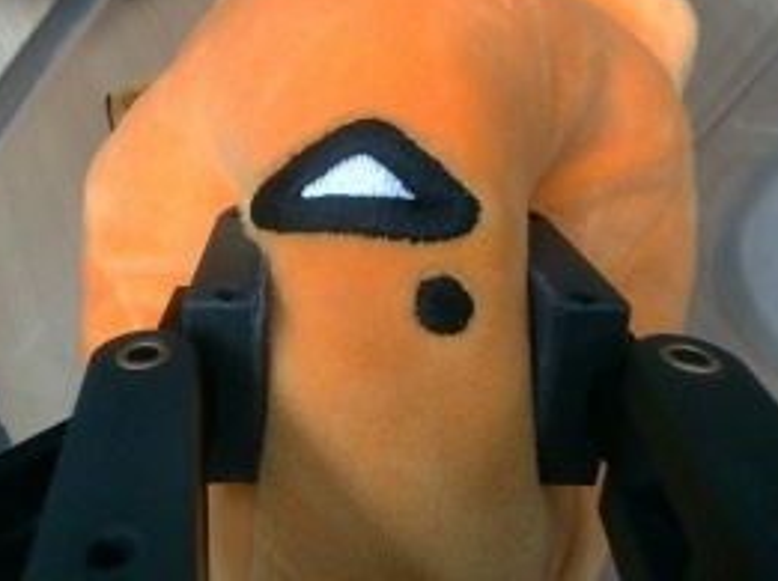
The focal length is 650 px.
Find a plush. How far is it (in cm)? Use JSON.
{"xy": [406, 93], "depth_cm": 8.3}
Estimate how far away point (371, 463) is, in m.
0.07
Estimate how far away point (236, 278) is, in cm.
7.9
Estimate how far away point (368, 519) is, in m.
0.07
